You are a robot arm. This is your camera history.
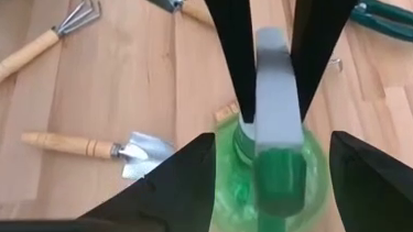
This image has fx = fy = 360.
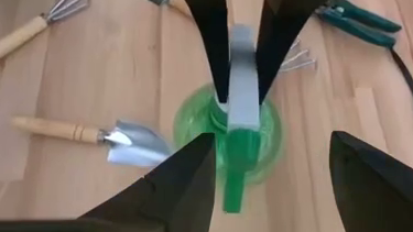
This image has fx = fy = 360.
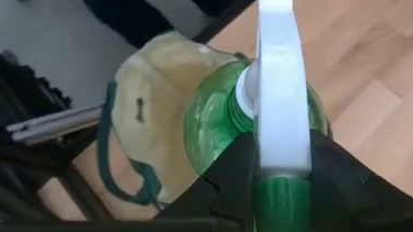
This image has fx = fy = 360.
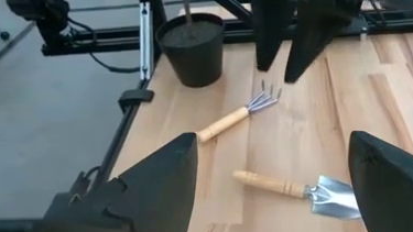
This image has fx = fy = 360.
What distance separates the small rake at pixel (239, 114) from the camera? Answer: Around 561 mm.
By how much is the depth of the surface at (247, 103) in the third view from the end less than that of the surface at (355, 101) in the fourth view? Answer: 390 mm.
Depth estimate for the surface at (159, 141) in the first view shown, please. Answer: Around 366 mm.
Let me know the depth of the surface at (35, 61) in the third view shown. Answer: Around 1516 mm.
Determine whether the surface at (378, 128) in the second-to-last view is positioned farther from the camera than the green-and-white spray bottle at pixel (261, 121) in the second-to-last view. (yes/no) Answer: Yes.
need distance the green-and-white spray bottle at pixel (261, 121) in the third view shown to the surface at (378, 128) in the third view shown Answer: Around 385 mm.
